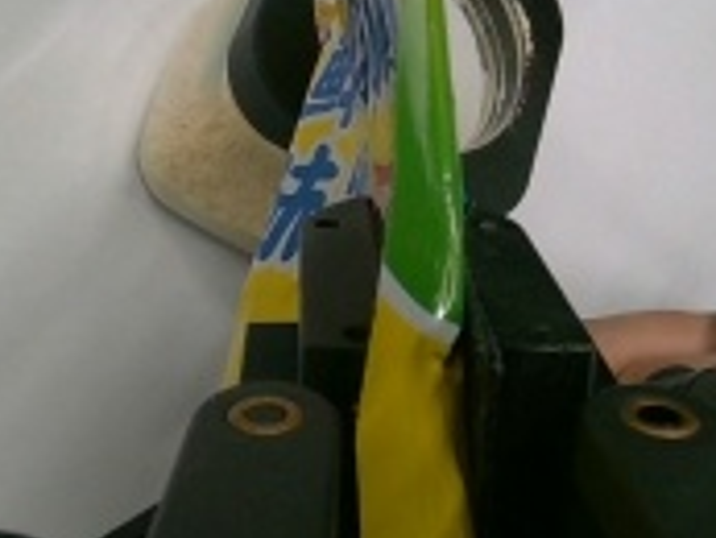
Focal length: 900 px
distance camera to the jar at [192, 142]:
0.228 m.
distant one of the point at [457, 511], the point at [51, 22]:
The point at [51, 22].
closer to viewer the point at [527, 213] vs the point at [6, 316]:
The point at [6, 316].
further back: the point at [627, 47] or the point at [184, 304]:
The point at [627, 47].
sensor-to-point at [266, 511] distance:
0.064 m.
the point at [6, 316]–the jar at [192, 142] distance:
0.064 m.
